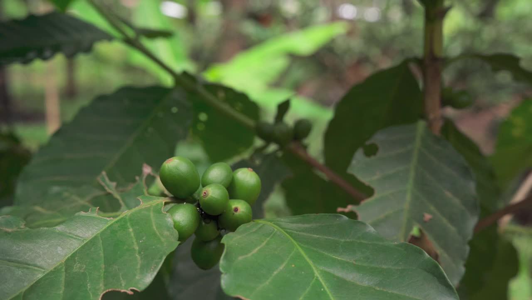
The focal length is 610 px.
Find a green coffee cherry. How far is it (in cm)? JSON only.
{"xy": [179, 176], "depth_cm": 22.1}
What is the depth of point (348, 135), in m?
0.353
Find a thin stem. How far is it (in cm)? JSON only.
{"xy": [326, 171], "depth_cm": 32.1}
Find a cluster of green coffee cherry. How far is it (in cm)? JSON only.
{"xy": [209, 203], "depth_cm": 21.5}
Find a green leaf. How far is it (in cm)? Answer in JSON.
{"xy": [326, 262], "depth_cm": 20.3}
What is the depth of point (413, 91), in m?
0.346
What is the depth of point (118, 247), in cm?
20.2
